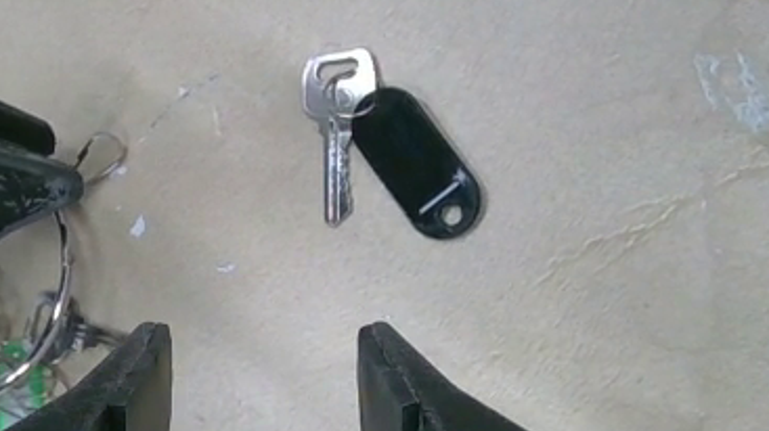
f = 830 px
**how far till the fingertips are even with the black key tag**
about 84 millimetres

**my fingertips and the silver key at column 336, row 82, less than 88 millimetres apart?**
no

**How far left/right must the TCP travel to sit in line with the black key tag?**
right by 44 millimetres

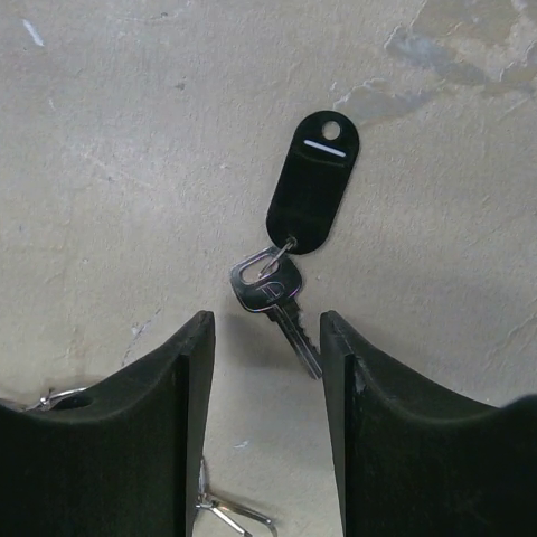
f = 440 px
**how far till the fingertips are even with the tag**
about 41 millimetres

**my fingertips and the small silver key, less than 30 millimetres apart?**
yes

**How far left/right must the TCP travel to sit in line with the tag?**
right by 18 millimetres

